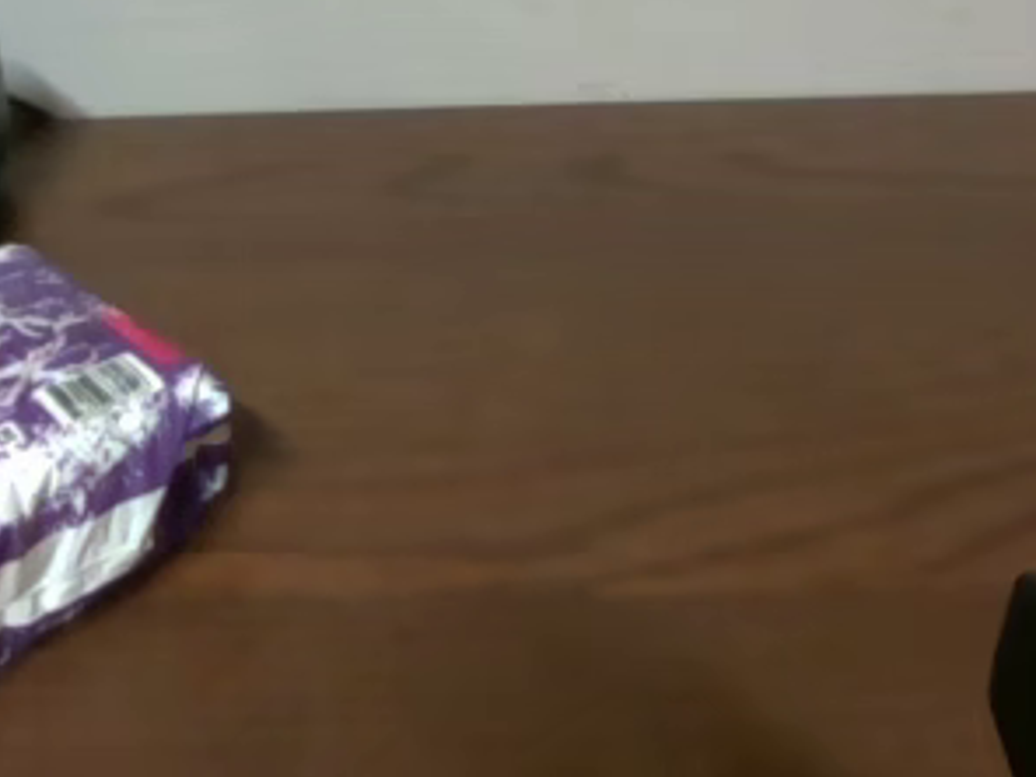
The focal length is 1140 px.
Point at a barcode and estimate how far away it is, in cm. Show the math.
Pixel: (117, 379)
Edge pixels: (48, 409), (145, 368)
Span in the image = sqrt((145 - 48)**2 + (409 - 368)**2) = 105 px
Physical span ~ 2.8 cm
Depth = focal length * physical span / span in the image = 1140 * 2.8 / 105 = 30.4 cm
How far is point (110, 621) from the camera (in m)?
0.31
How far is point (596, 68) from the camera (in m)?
0.60
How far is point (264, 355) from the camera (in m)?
0.42
